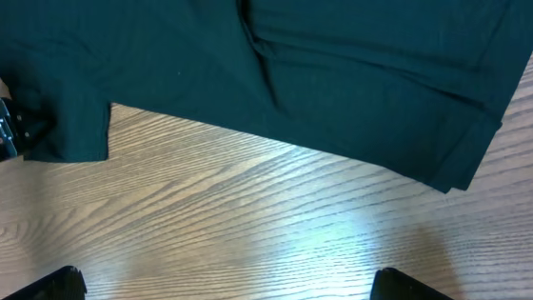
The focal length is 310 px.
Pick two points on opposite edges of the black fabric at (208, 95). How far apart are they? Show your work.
Real size: about 55.7 cm
Opposite edges: (12, 95), (511, 95)
Size in the image = 511 - 12 = 499 px
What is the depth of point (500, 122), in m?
0.244
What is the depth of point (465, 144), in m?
0.254
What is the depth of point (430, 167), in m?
0.266
